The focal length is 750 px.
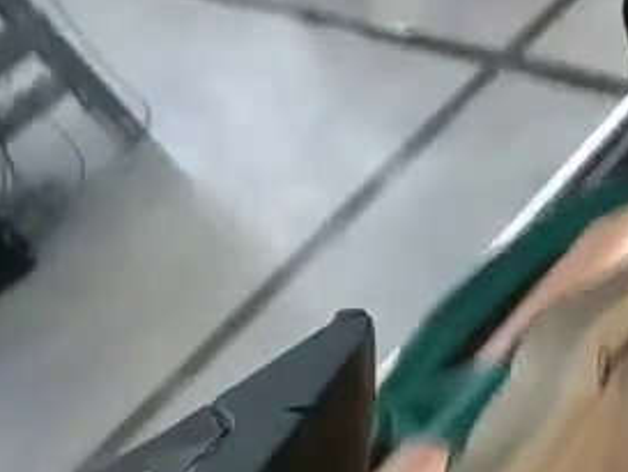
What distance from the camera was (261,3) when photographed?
132.28 inches

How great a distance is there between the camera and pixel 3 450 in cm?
212.0

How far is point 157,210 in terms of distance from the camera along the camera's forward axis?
8.393 feet

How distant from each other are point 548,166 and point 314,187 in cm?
72.1

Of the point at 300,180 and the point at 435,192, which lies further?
the point at 300,180

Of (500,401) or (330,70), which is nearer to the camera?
(500,401)

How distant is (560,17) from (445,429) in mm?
2187

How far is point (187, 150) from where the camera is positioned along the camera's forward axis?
2745 mm

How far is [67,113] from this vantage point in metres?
3.317

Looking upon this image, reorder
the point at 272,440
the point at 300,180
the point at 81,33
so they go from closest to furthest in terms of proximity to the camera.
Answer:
1. the point at 272,440
2. the point at 300,180
3. the point at 81,33

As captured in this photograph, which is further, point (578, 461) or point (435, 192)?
point (435, 192)

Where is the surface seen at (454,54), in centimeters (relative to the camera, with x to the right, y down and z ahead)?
(44.1, -56.9, 229.5)

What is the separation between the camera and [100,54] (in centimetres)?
382.6

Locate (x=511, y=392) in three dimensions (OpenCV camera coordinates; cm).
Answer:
(5.0, 4.0, 18.4)

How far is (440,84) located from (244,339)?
94.9cm

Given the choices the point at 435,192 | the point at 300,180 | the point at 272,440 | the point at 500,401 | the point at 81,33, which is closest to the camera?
the point at 272,440

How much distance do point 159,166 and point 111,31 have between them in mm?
1525

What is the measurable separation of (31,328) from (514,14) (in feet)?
5.794

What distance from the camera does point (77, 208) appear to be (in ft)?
9.351

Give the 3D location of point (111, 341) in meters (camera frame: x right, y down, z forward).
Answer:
(-0.540, 0.291, 2.194)

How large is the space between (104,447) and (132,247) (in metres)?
0.749

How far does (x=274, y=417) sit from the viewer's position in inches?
2.96

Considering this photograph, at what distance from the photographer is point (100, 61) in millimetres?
3776
